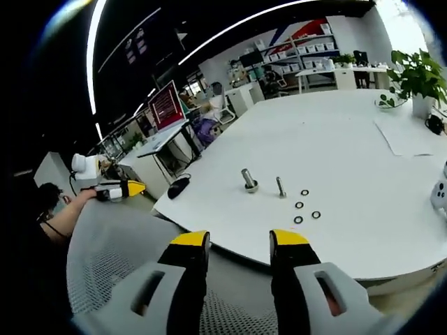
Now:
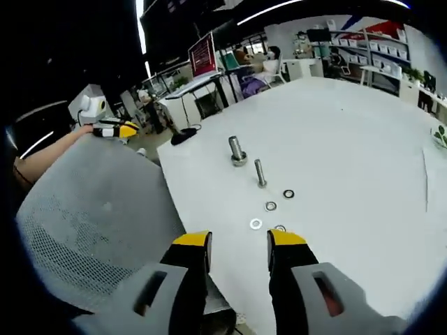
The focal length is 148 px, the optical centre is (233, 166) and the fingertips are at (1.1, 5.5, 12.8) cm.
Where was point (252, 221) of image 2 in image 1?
[293, 219]
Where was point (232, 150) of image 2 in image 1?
[246, 180]
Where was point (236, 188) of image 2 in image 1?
[261, 208]
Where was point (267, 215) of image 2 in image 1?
[300, 211]
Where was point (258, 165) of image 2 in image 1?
[279, 182]
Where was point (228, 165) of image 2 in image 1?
[242, 195]
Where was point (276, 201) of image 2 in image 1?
[301, 200]
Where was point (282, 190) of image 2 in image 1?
[300, 192]
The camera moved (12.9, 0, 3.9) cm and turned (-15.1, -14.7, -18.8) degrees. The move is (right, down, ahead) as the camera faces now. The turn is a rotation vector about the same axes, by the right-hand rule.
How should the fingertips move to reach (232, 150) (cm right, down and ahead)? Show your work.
Match in image 1: (246, 180)
Lens distortion: small
Corrected for the turn = (246, 180) rotated by (15.1, 14.7, 18.8) degrees = (287, 151)
Disparity in x = 287 - 232 = 55 px
Pixels from centre = 287 - 233 = 54 px
Depth = (focal length * move right - pixels from centre * move ahead) / disparity = (148 * 12.9 - 54 * 3.9) / 55 = (1909.2 - 210.6) / 55 = 1698.6 / 55 = 30.9 cm
Right of the camera = (x - centre x) * depth / focal length = (232 - 233) * 30.9 / 148 = -0.2 cm
Down from the camera = (y - centre y) * depth / focal length = (150 - 166) * 30.9 / 148 = -3.3 cm
Offset = (right, down, depth) - fingertips = (-0.2, -3.3, 30.9) - (1.1, 5.5, 12.8) = (-1.3, -8.8, 18.1) cm
Would the fingertips close on that exact spot? no
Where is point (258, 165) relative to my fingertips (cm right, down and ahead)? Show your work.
Match in image 1: (279, 182)
Lens distortion: small
Corrected for the turn = (279, 182) rotated by (15.1, 14.7, 18.8) degrees = (322, 165)
Disparity in x = 322 - 258 = 64 px
Pixels from centre = 322 - 233 = 89 px
Depth = (focal length * move right - pixels from centre * move ahead) / disparity = (148 * 12.9 - 89 * 3.9) / 64 = (1909.2 - 347.1) / 64 = 1562.1 / 64 = 24.4 cm
Right of the camera = (x - centre x) * depth / focal length = (258 - 233) * 24.4 / 148 = 4.1 cm
Down from the camera = (y - centre y) * depth / focal length = (165 - 166) * 24.4 / 148 = -0.2 cm
Offset = (right, down, depth) - fingertips = (4.1, -0.2, 24.4) - (1.1, 5.5, 12.8) = (3.0, -5.7, 11.6) cm
Would the fingertips close on that exact spot? no
